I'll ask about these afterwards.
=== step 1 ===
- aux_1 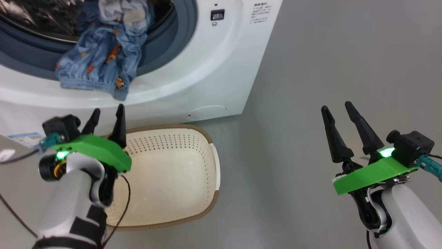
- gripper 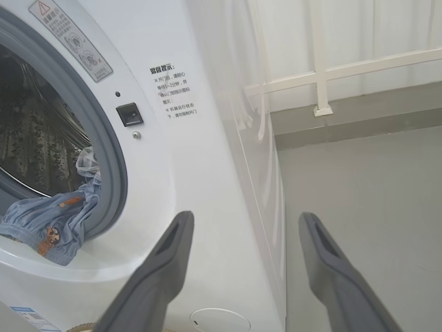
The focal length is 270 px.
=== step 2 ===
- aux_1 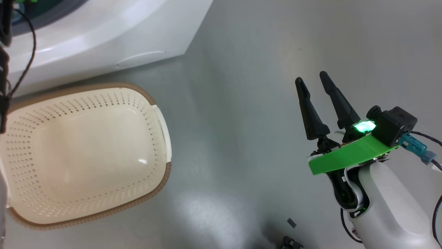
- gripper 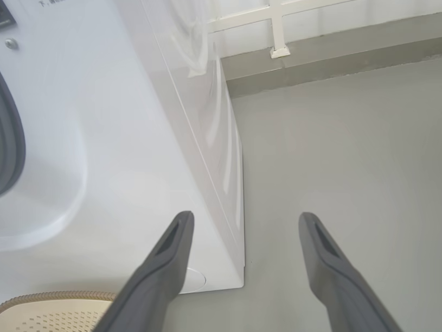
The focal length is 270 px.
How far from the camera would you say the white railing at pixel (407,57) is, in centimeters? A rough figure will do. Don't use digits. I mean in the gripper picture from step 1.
ninety-six centimetres
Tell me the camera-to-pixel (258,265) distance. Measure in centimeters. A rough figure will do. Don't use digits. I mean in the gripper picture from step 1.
thirty-five centimetres
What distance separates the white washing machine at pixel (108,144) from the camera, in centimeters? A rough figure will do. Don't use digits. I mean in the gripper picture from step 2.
twenty-six centimetres
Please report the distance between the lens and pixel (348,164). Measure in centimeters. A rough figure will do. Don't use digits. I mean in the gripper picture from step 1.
ninety centimetres
